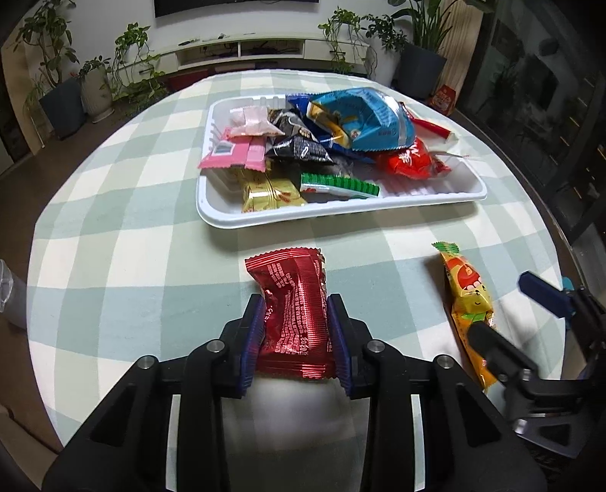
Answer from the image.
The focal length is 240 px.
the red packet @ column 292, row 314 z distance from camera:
4.3 in
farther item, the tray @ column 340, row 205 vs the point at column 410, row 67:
the point at column 410, row 67
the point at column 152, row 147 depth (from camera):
9.2 in
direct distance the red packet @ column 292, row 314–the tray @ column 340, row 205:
3.2 in
